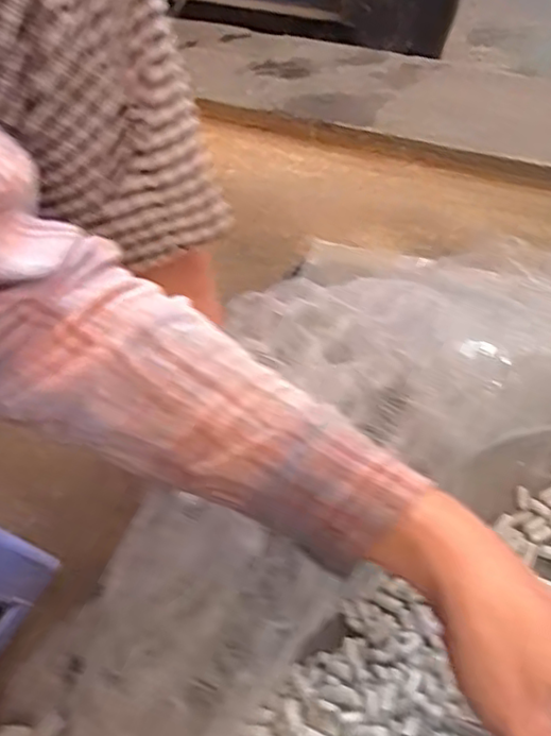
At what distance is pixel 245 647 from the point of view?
44.8 cm

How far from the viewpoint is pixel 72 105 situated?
12.10 inches

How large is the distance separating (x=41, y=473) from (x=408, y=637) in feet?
1.407

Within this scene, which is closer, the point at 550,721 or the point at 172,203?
the point at 550,721

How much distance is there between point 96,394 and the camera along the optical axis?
0.294 metres

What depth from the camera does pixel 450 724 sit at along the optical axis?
16.34 inches

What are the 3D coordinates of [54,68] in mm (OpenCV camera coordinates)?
(-86, -125, 287)

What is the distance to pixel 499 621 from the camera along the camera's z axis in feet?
0.809

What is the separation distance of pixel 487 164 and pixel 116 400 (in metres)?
0.761

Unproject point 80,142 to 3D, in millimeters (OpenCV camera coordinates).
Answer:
(-85, -106, 323)

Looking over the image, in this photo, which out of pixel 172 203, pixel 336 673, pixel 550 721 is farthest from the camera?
pixel 336 673

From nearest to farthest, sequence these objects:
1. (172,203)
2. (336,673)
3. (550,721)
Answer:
(550,721) → (172,203) → (336,673)

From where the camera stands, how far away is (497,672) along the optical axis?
0.245 metres

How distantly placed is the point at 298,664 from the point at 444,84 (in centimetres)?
83.2

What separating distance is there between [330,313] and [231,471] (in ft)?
0.601

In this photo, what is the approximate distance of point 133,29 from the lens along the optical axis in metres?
0.303

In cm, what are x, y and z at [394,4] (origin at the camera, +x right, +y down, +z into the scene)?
(20.8, -62.7, 108.0)

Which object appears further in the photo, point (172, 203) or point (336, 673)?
point (336, 673)

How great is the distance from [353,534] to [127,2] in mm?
241

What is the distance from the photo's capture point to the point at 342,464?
0.899 ft

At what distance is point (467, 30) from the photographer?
138.3 centimetres

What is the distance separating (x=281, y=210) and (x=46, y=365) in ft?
2.231
